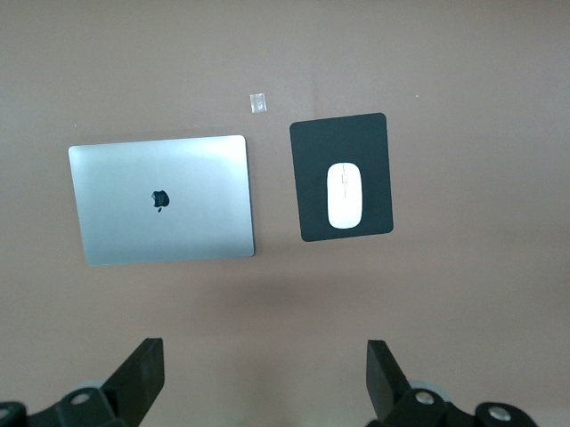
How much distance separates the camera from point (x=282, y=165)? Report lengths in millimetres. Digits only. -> 589
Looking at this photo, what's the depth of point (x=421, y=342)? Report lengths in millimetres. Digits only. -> 641
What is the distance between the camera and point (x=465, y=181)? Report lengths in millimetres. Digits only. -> 591
